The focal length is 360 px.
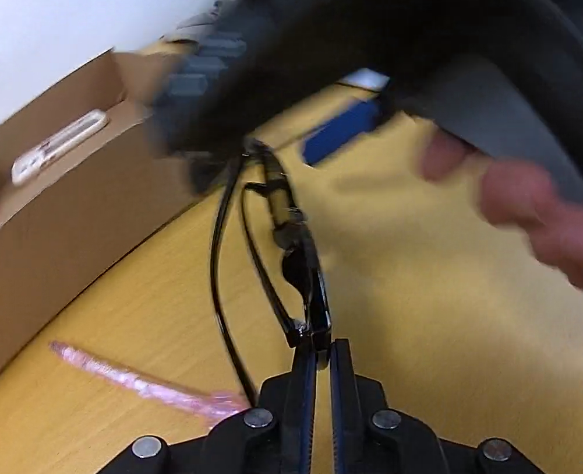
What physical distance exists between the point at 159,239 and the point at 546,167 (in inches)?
8.97

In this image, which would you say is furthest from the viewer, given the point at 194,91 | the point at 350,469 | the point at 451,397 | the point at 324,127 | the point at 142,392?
the point at 324,127

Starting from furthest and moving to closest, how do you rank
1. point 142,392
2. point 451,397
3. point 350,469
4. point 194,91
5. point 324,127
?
point 324,127, point 142,392, point 451,397, point 194,91, point 350,469

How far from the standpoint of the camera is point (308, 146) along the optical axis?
0.204 meters

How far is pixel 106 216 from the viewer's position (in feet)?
0.663

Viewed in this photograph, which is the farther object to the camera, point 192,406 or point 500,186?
point 192,406

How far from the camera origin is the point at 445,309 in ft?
0.532

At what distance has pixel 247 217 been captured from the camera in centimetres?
23.4

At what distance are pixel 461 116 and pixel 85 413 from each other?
0.213 meters

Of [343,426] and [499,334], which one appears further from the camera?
[499,334]

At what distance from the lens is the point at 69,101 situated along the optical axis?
1.348 ft

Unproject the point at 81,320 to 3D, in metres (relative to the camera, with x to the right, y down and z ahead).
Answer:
(-0.137, 0.052, 0.199)

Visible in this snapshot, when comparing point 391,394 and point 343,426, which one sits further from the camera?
point 391,394

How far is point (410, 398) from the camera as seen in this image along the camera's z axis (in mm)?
136

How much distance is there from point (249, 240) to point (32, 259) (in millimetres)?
137

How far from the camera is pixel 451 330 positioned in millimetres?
154

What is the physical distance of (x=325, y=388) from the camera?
14.6cm

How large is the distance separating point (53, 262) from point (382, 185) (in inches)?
8.65

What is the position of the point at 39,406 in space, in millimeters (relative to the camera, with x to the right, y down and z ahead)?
(-156, 98, 159)

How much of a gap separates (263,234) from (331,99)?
188mm

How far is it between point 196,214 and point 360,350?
5.94 inches

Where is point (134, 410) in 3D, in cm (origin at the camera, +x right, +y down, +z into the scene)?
(-8.1, 8.5, 15.3)

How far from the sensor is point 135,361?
0.569 ft
